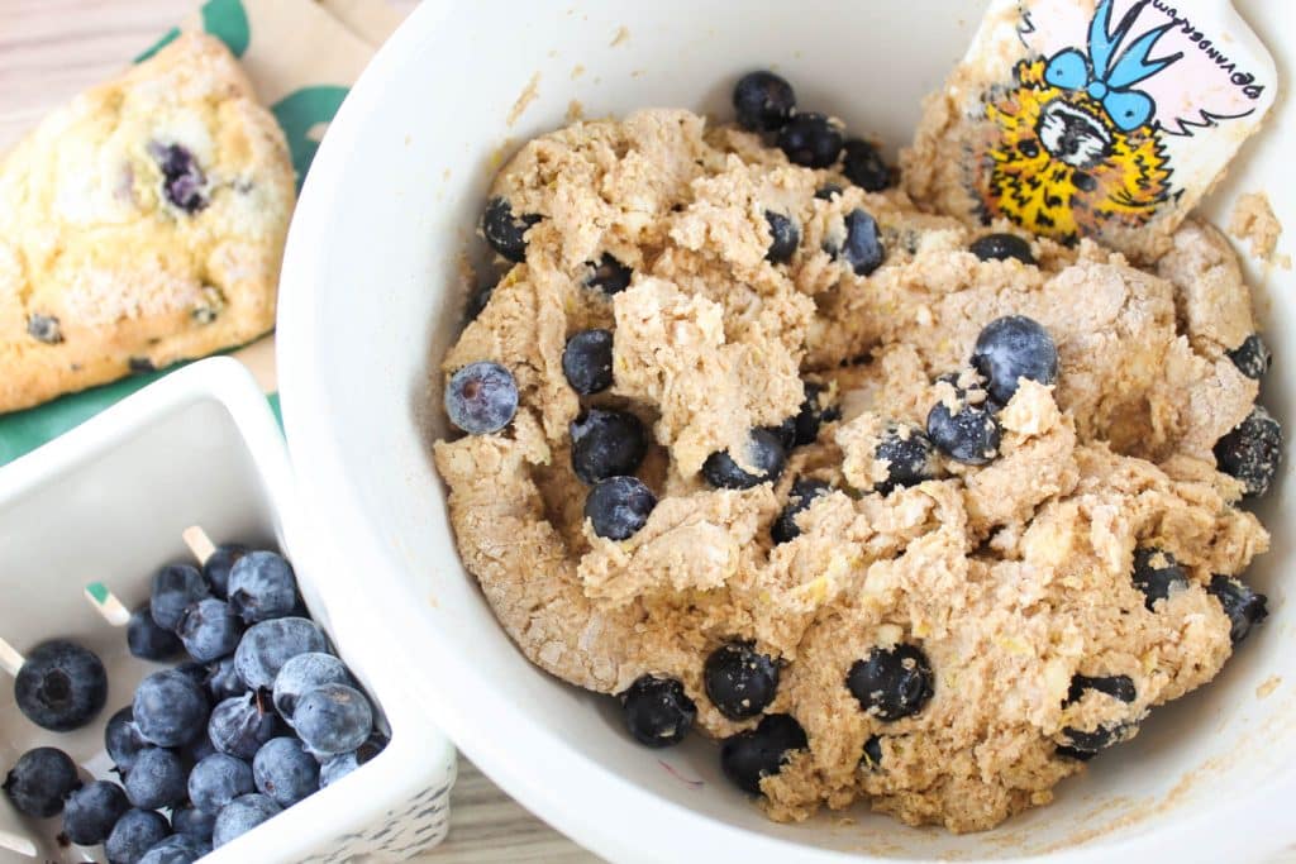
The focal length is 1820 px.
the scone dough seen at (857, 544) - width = 14 centimeters
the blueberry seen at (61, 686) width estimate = 2 centimeters
